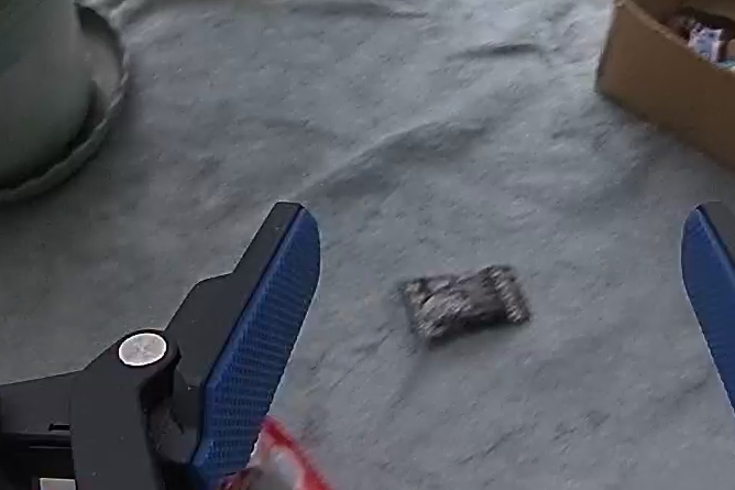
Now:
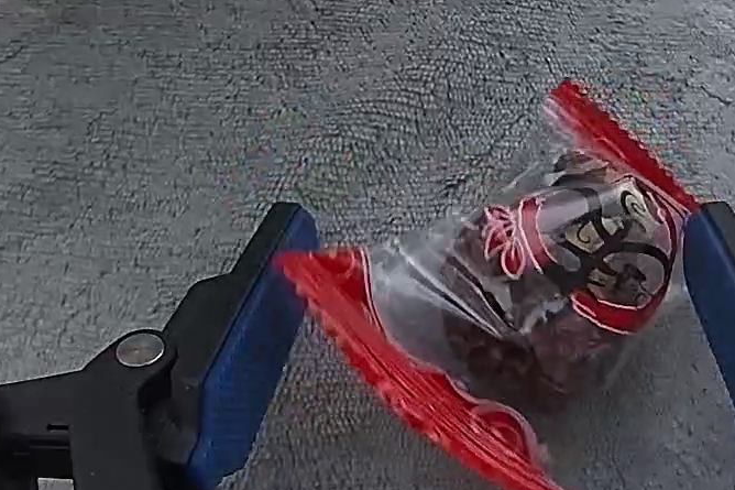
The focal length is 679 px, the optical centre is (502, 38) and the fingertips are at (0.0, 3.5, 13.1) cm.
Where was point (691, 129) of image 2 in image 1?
[323, 390]
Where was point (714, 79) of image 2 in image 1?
[341, 355]
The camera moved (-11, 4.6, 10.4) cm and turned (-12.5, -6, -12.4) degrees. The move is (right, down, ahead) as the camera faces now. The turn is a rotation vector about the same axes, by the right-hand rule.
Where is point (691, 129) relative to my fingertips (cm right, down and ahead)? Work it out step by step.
Same point in image 1: (323, 390)
Lens distortion: too large to triangulate
Depth ≈ 15.4 cm
Right of the camera = (x - centre x) · depth / focal length = (691 - 502) · 15.4 / 679 = 4.3 cm
Down from the camera = (y - centre y) · depth / focal length = (129 - 38) · 15.4 / 679 = 2.1 cm
From the fingertips = (right, down, depth) - fingertips = (4.3, 2.1, 15.4) - (0.0, 3.5, 13.1) = (4.3, -1.4, 2.3) cm
Between the fingers? no
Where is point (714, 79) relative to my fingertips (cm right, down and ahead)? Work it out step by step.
Same point in image 1: (341, 355)
Lens distortion: too large to triangulate
Depth ≈ 16.3 cm
Right of the camera ≈ 5.3 cm
Down from the camera ≈ 1.0 cm
From the fingertips = (right, down, depth) - fingertips = (5.3, 1.0, 16.3) - (0.0, 3.5, 13.1) = (5.3, -2.5, 3.2) cm
Between the fingers? no
